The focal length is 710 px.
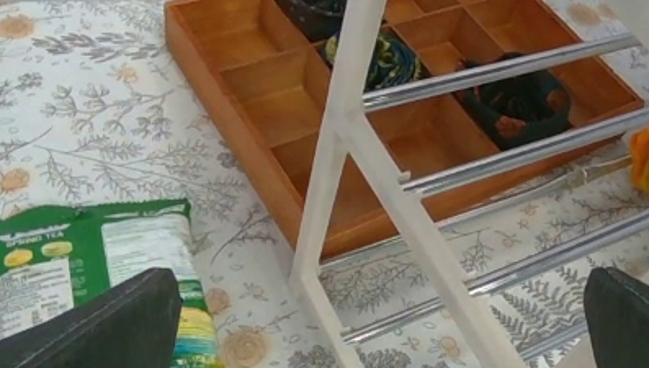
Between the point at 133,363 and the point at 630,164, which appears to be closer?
the point at 133,363

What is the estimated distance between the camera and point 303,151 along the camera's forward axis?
534mm

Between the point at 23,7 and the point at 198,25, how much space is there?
0.154 metres

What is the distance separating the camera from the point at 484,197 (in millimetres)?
563

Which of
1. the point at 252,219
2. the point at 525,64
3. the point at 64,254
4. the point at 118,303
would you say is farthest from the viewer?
the point at 252,219

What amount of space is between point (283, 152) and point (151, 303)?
39.4 centimetres

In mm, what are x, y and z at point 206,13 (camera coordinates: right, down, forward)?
(-99, -146, 615)

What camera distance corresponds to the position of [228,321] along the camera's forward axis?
480 mm

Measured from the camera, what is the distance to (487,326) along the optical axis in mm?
285

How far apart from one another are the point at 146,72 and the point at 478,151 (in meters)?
0.285

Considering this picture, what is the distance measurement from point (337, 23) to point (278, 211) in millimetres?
176

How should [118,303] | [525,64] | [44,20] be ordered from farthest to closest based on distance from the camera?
[44,20], [525,64], [118,303]

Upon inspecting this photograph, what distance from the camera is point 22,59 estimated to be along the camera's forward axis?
597 millimetres

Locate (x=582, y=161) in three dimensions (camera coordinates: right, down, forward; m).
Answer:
(0.233, -0.021, 0.613)

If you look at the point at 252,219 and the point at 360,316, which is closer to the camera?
the point at 360,316

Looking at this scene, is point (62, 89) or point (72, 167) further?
point (62, 89)

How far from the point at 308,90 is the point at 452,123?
0.412 feet

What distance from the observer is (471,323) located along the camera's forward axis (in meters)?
0.287

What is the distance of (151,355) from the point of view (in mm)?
134

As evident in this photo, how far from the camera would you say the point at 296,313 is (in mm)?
490

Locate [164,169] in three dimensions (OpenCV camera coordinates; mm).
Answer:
(-120, -11, 550)

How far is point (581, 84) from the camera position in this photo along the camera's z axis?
2.081 feet

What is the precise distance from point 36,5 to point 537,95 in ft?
1.440
